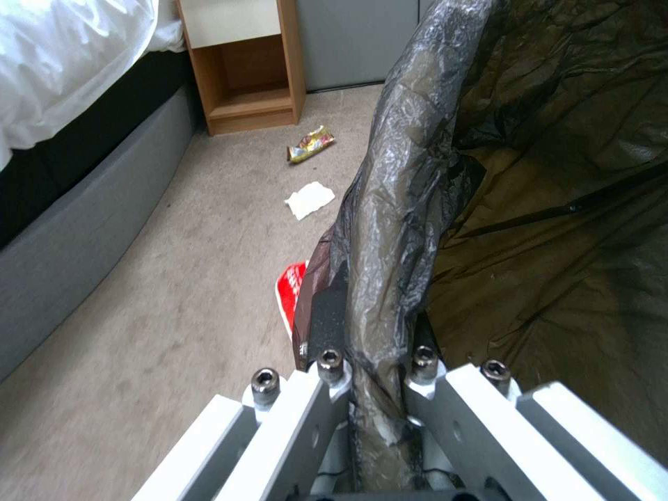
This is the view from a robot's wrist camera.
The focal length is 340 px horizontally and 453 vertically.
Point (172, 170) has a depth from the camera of 1.113 m.
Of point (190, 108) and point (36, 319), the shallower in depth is point (36, 319).
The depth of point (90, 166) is 0.831 m.
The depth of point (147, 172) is 0.974 m.
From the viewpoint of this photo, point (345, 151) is 1.123 m away.
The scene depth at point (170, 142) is 1.102 m.
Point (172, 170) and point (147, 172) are 0.143 m apart.
